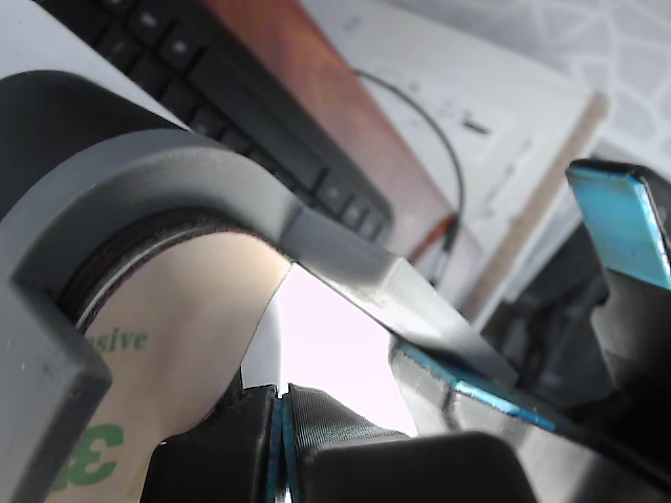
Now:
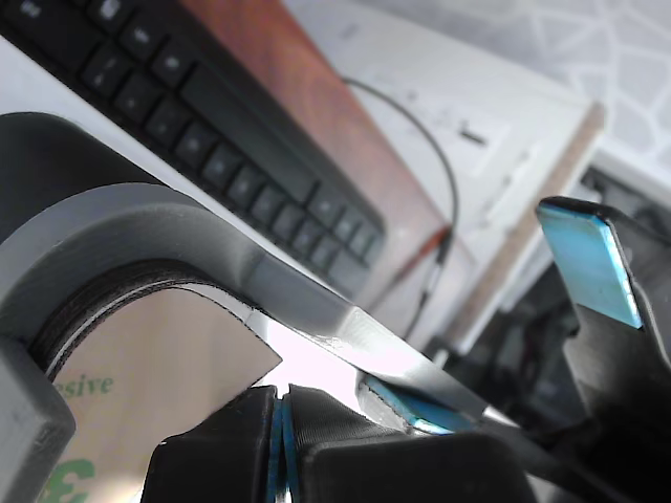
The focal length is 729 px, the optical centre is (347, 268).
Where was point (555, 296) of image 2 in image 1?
[560, 285]
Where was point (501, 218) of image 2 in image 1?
[505, 207]
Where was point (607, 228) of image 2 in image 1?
[641, 186]
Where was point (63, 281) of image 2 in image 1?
[95, 227]
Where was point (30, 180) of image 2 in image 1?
[57, 130]
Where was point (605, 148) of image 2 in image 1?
[608, 136]
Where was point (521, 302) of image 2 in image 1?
[525, 293]
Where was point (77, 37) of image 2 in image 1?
[84, 21]
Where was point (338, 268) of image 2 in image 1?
hidden
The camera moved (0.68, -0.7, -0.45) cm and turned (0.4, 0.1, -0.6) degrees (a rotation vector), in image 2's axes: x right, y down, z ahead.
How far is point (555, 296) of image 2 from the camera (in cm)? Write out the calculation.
Same point in image 1: (560, 285)
Lens distortion: too large to triangulate
Depth by eye ≈ 202.5 cm
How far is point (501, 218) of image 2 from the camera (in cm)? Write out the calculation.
Same point in image 1: (505, 207)
Lens distortion: small
Corrected for the turn = (505, 207) rotated by (-0.4, -0.1, 0.6) degrees = (504, 214)
Disparity in y = 214 − 218 = -4 px, too small to triangulate
Depth by eye ≈ 164.7 cm
